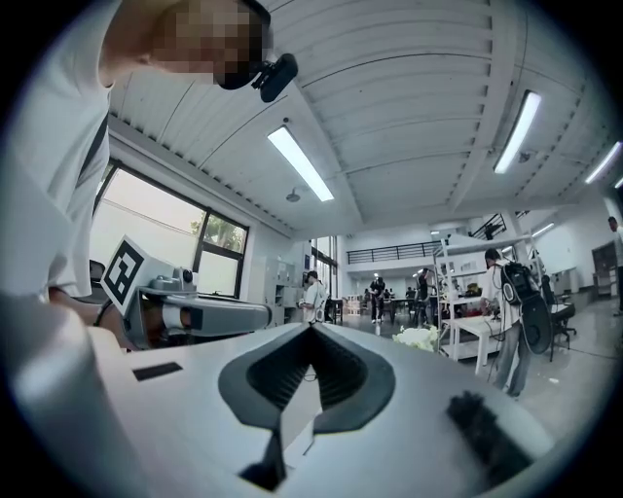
How do the point at (238,186) and the point at (304,214) compare, which is closer to the camera?
the point at (238,186)
When you look at this photo, can you tell me which of the two, the point at (212,156) or the point at (360,274), is positioned farther away from the camera that took it?
the point at (360,274)
Can you tell how far the point at (194,223) is from the camera? Answer in feet. No need to be exact.
7ft
Please tell me the depth of the point at (291,317) as seen from the camera. Answer in feet. No need to be exact.
10ft
Quick one: depth of the point at (399,212)? Answer in feet. No need to be exact.
9ft
From the point at (238,186), how far is the point at (194,223)? Answer in feet. No need to be exact.
3ft
Tell me how far it is between the point at (212,156) and the point at (360,274). Answer in feet. No need to be exact.
17ft
